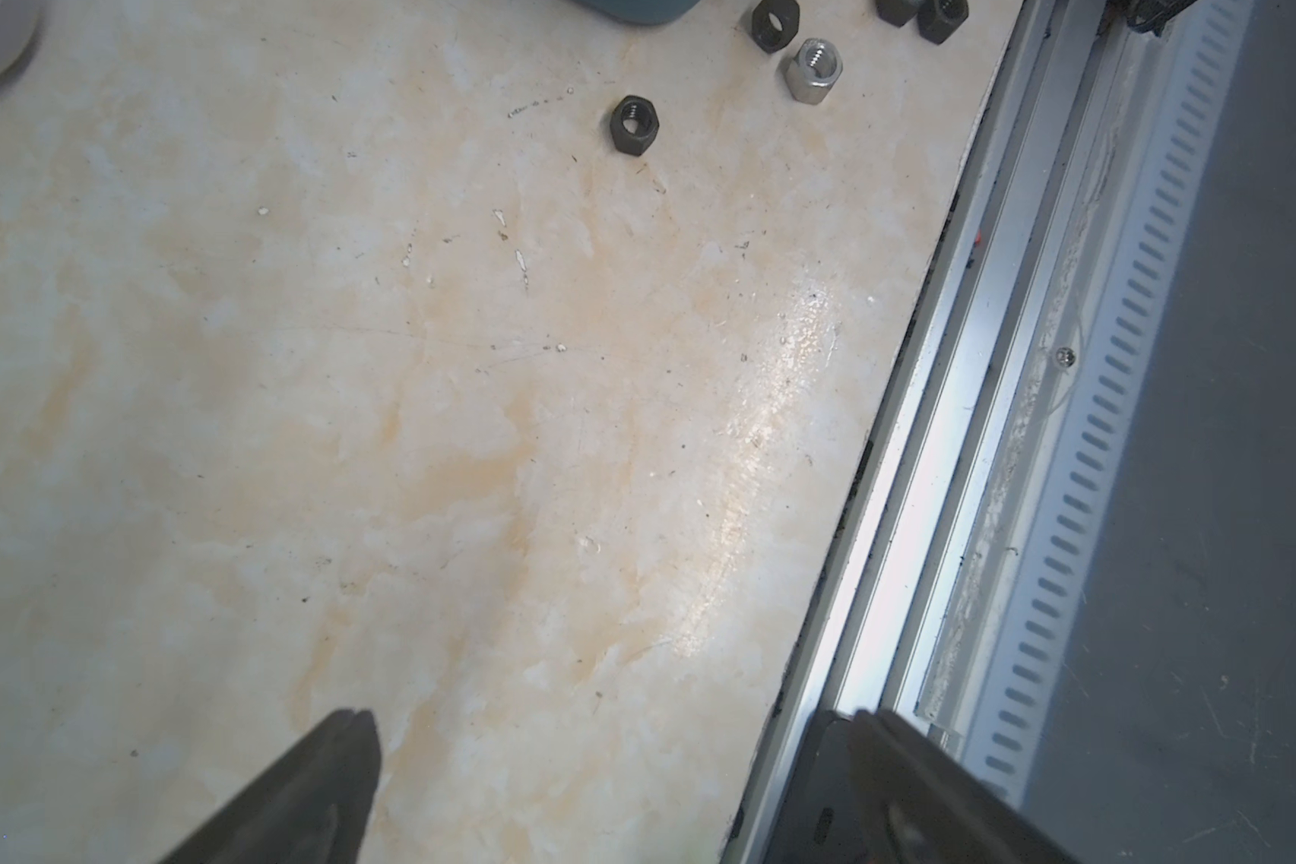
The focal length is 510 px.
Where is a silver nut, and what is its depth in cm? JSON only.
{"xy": [815, 71], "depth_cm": 26.5}
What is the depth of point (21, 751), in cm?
19.7
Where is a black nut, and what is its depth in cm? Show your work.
Position in the image: (633, 137)
Edge pixels: (625, 152), (642, 98)
Size in pixels = √((642 - 625)² + (152 - 98)²) = 57 px
True size ≈ 2.5 cm
Depth = focal length × true size / size in pixels = 510 × 2.5 / 57 = 22.4 cm
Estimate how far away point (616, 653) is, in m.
0.229
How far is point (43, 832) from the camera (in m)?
0.196
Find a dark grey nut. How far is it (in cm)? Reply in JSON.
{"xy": [947, 7], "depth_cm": 27.3}
